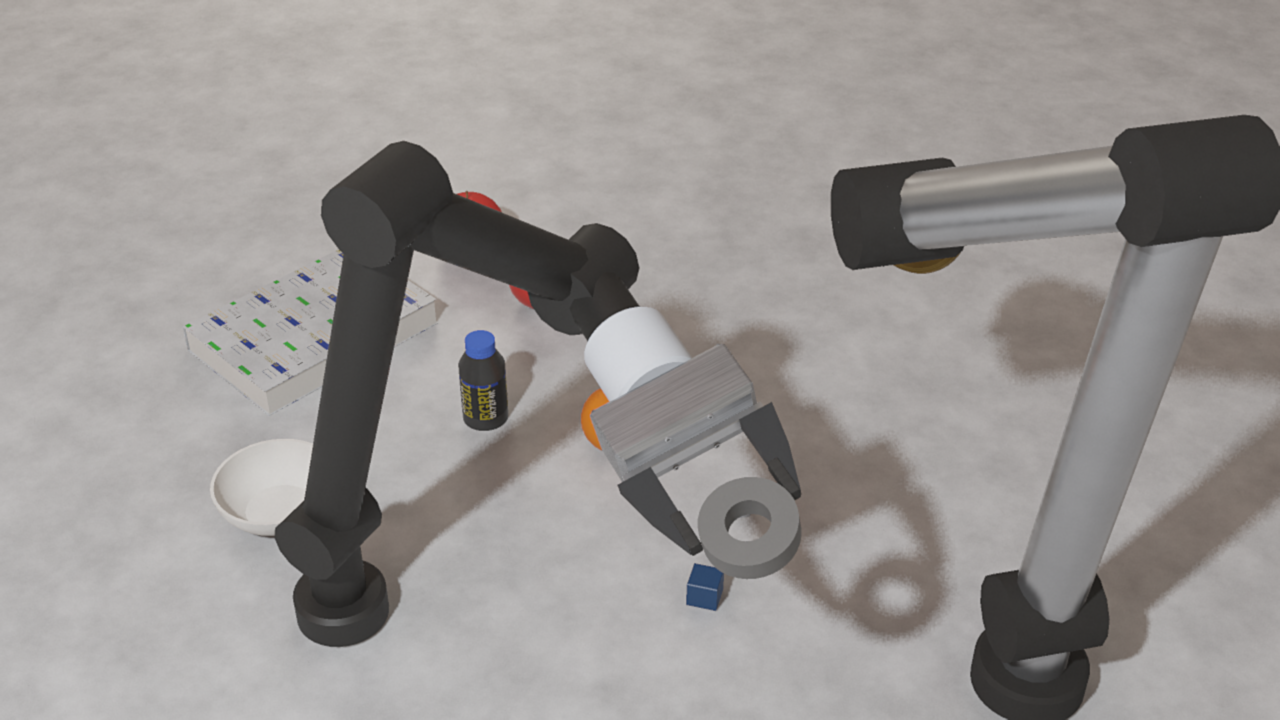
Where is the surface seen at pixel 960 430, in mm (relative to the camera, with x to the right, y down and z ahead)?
(325, 72, 1623)

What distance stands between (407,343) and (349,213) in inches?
26.51

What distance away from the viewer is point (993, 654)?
134.7 centimetres

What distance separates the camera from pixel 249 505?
1530 mm

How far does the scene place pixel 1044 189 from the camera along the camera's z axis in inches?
40.92

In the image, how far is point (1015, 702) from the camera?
1316mm

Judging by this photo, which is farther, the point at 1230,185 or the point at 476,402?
the point at 476,402

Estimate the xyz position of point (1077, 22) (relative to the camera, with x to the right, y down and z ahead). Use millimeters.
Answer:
(636, -491, 2325)

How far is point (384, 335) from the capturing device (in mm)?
1161

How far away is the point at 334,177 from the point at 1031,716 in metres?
1.105

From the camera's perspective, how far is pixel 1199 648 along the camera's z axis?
4.588 ft

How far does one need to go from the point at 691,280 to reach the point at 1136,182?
0.880m

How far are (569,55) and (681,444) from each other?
1.219m

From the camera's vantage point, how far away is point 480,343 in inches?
61.86

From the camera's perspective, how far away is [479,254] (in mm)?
1136

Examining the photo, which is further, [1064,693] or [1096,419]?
[1064,693]

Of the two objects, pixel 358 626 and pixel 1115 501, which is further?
pixel 358 626
